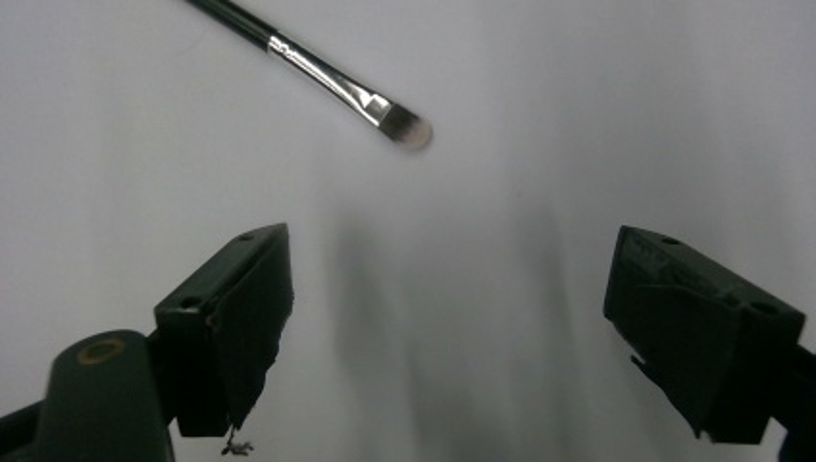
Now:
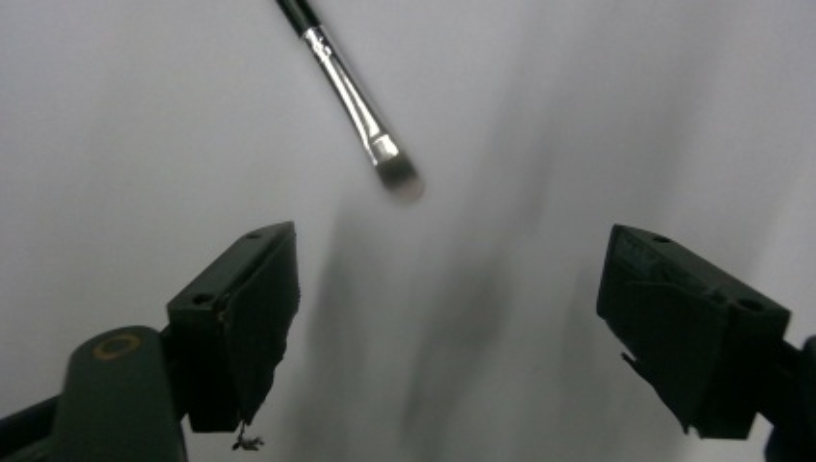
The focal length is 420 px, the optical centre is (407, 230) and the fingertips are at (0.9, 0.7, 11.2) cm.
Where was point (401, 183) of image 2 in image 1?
[407, 130]
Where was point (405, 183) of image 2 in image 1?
[411, 129]
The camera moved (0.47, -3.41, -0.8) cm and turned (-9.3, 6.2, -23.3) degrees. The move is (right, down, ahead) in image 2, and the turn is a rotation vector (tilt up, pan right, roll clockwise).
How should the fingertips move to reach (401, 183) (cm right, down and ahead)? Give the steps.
Same point in image 1: (407, 130)
Lens distortion: small
Corrected for the turn = (407, 130) rotated by (9.3, -6.2, 23.3) degrees = (417, 56)
Disparity in y = 56 - 183 = -127 px
Pixels from centre = 56 - 230 = -174 px
Depth = (focal length · move down - pixels from centre · move ahead) / disparity = (420 · (-3.41) - (-174) · (-0.8)) / (-127) = (-1432.2 - 139.2) / (-127) = -1571.4 / (-127) = 12.4 cm
Right of the camera = (x - centre x) · depth / focal length = (401 - 407) · 12.4 / 420 = -0.2 cm
Down from the camera = (y - centre y) · depth / focal length = (183 - 230) · 12.4 / 420 = -1.4 cm
From the fingertips = (right, down, depth) - fingertips = (-0.2, -1.4, 12.4) - (0.9, 0.7, 11.2) = (-1.1, -2.1, 1.2) cm
If I closed now, would that point be between the fingertips? no
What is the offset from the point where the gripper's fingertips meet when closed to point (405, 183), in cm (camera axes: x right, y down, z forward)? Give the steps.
Same point in image 1: (411, 129)
Lens distortion: small
Corrected for the turn = (411, 129) rotated by (9.3, -6.2, 23.3) degrees = (422, 56)
Disparity in y = 56 - 183 = -127 px
Pixels from centre = 56 - 230 = -174 px
Depth = (focal length · move down - pixels from centre · move ahead) / disparity = (420 · (-3.41) - (-174) · (-0.8)) / (-127) = (-1432.2 - 139.2) / (-127) = -1571.4 / (-127) = 12.4 cm
Right of the camera = (x - centre x) · depth / focal length = (405 - 407) · 12.4 / 420 = -0.1 cm
Down from the camera = (y - centre y) · depth / focal length = (183 - 230) · 12.4 / 420 = -1.4 cm
From the fingertips = (right, down, depth) - fingertips = (-0.1, -1.4, 12.4) - (0.9, 0.7, 11.2) = (-1.0, -2.1, 1.2) cm
If I closed now, would that point be between the fingertips? no
